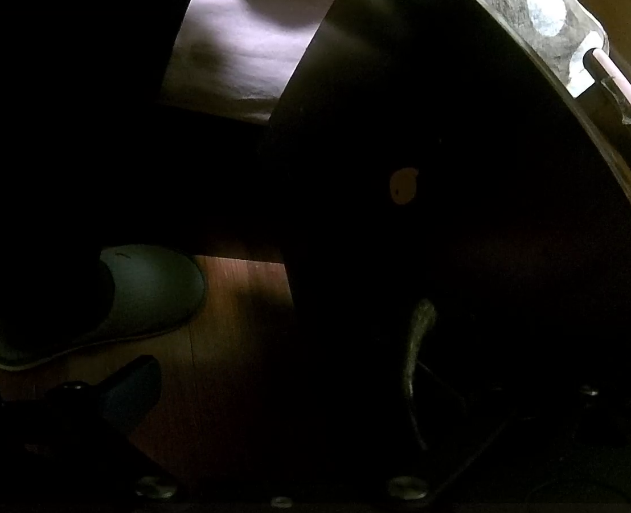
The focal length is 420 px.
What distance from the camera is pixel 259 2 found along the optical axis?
248 millimetres

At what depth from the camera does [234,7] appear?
9.61 inches

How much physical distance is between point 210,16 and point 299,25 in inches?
2.50

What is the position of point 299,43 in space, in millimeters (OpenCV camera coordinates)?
(-9, -152, 276)

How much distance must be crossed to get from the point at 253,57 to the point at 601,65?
30.4 cm

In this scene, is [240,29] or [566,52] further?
[566,52]

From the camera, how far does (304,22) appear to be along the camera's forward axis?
0.267 meters

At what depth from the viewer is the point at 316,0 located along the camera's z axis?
0.258 meters

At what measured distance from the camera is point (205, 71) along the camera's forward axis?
268mm

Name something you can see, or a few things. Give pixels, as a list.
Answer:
- dark cabinet panel (422, 182)
- metal handle (414, 342)

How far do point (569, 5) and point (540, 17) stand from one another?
0.214 feet

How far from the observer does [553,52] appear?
0.371 m

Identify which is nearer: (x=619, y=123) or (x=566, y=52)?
(x=619, y=123)

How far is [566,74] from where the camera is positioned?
15.70 inches

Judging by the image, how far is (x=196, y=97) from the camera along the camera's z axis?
0.285m

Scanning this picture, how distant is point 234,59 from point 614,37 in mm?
531

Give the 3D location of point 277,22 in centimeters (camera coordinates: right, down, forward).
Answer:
(-2.4, -16.2, 26.2)
